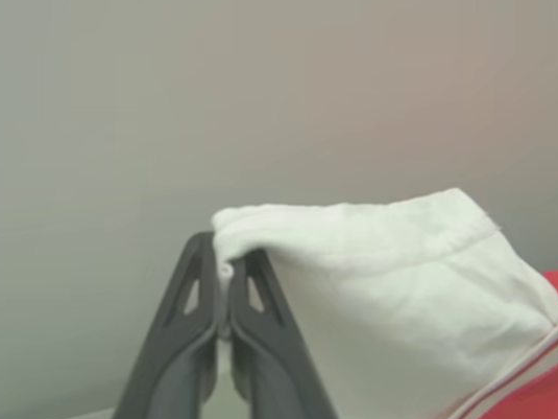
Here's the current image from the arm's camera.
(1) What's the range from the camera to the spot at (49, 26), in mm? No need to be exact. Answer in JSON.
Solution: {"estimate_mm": 350}
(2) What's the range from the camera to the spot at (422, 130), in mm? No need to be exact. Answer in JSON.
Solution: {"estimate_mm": 459}
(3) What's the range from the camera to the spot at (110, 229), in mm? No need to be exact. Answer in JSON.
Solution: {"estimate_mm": 441}
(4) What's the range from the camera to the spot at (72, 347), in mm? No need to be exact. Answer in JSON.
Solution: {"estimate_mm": 499}
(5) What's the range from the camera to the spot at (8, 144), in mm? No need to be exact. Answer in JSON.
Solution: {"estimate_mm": 384}
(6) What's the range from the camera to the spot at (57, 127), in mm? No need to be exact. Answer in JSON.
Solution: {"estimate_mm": 386}
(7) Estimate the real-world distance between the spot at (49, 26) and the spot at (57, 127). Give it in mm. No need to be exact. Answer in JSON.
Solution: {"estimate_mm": 78}
